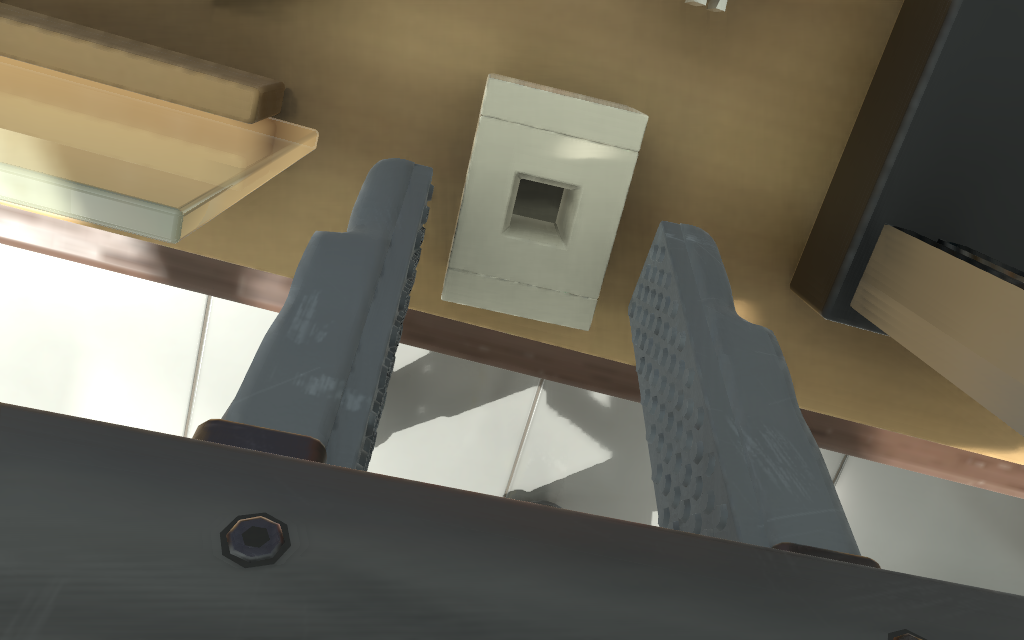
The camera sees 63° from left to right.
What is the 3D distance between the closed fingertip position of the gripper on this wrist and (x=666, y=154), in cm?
3.4

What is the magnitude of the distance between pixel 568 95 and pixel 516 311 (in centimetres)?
3.9

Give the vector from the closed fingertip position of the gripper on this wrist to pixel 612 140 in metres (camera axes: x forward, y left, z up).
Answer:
(-0.009, -0.013, 0.016)

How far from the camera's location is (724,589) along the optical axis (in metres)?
0.065

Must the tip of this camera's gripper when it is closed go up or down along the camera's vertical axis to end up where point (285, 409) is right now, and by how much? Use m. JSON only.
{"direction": "down", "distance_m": 0.024}

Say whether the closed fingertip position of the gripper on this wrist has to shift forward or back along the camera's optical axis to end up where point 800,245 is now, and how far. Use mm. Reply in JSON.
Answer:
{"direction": "forward", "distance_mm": 19}

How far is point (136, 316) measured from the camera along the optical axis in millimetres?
973

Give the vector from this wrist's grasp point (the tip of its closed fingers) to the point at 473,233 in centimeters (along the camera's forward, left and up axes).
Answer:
(-0.4, 1.1, 0.1)

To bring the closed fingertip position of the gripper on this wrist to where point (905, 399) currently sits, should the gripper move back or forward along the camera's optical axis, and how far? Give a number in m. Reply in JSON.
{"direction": "forward", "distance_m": 0.031}

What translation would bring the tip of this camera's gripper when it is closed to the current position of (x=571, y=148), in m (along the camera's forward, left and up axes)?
(-0.009, -0.006, 0.015)

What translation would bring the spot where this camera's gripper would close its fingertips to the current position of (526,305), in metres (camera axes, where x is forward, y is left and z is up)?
(0.000, 0.002, -0.012)

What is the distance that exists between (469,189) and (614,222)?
0.026m

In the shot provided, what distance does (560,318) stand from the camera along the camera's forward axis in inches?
6.04

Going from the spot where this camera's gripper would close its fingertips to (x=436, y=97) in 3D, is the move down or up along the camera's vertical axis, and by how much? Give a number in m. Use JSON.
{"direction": "up", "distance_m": 0.028}

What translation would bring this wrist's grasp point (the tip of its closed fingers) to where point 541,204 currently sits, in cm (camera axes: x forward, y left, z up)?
(1.0, -0.1, 0.8)

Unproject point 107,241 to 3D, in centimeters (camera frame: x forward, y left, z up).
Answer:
(17.5, 8.5, 1.6)

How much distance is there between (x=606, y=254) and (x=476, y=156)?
0.095 feet

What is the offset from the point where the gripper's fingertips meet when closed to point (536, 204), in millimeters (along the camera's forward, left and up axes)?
(10, 0, 8)

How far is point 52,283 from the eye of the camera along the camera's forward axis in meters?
0.957

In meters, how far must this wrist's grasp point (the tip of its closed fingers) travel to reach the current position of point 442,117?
0.031
